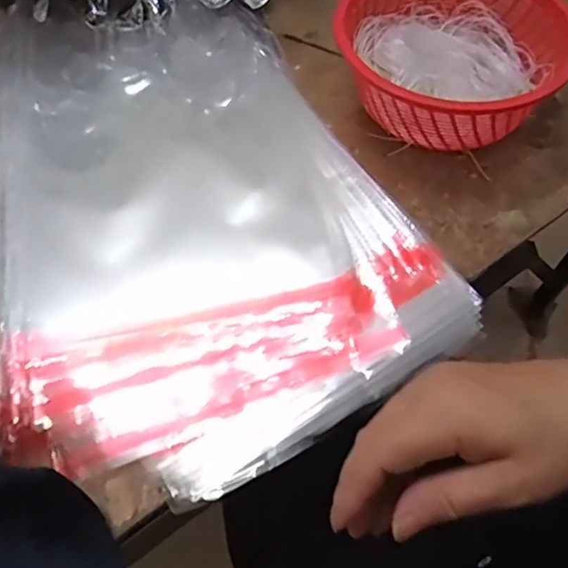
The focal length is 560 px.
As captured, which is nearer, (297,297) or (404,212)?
(297,297)

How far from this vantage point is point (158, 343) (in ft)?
1.186

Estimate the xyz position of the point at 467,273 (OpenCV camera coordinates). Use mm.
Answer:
(132, -8, 391)

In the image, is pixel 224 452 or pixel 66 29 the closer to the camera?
pixel 224 452

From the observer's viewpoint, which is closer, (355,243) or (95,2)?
(355,243)

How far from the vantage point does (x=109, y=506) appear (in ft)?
1.074

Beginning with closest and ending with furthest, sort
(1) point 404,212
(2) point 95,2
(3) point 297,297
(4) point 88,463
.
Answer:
(4) point 88,463, (3) point 297,297, (1) point 404,212, (2) point 95,2

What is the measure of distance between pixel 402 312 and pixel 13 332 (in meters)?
0.248

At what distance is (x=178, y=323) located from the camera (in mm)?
367

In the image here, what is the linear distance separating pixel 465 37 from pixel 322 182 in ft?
0.660

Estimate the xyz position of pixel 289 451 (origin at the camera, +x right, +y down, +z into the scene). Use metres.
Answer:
(0.004, 0.099, 0.339)

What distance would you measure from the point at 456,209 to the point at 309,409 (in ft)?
0.625

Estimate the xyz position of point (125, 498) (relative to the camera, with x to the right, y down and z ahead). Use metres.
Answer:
(-0.088, 0.120, 0.329)

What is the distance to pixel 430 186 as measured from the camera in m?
0.426

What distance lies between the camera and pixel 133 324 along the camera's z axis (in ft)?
1.208

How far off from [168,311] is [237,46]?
27.2 cm

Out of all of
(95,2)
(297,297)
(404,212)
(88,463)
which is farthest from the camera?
(95,2)

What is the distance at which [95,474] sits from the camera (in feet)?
1.091

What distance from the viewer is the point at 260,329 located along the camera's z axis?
14.35 inches

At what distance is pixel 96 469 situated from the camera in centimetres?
33.3

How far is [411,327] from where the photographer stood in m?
0.360

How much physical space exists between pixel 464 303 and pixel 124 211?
254 mm

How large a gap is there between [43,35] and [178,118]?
7.46 inches
